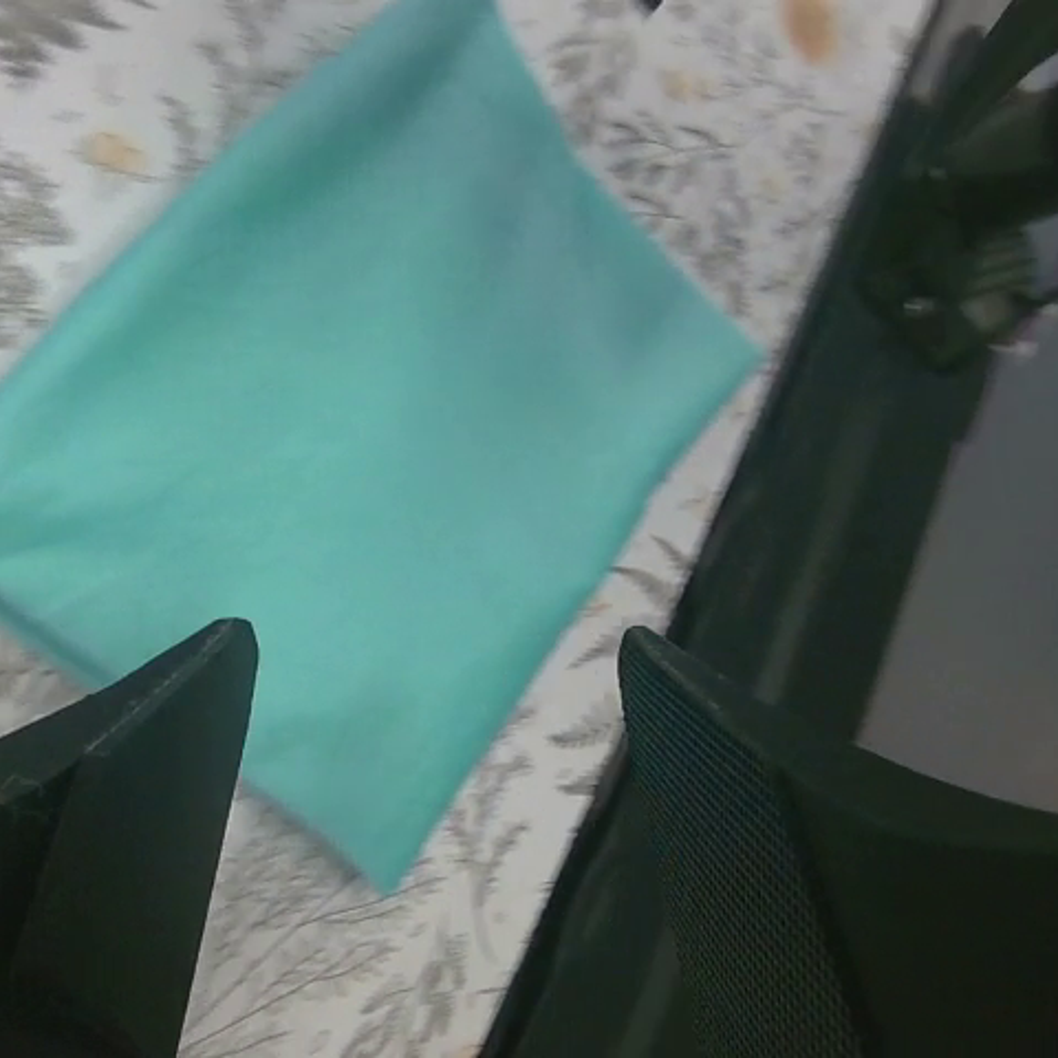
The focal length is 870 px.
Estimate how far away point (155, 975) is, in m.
0.10
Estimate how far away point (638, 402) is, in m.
0.32
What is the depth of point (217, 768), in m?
0.13
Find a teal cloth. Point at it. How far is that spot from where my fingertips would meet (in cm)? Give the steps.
Where the fingertips would meet: pixel (428, 641), depth ≈ 14.9 cm
Teal cloth: pixel (369, 408), depth ≈ 27.9 cm
Forward = object depth − fingertip depth = 27.9 − 14.9 = 13.0 cm
Right of the fingertips ≈ -2.0 cm
Down from the fingertips ≈ -5.9 cm
Straight-line distance = √(forward² + right² + down²) = √(13.0² + (-2.0)² + (-5.9)²) = 14.4 cm
